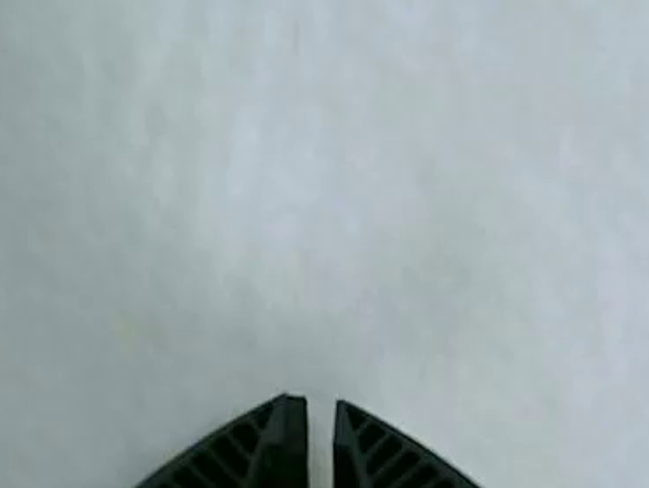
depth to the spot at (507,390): 12.8 cm
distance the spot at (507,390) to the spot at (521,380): 0.3 cm
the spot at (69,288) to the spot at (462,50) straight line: 8.0 cm
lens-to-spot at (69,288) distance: 14.3 cm
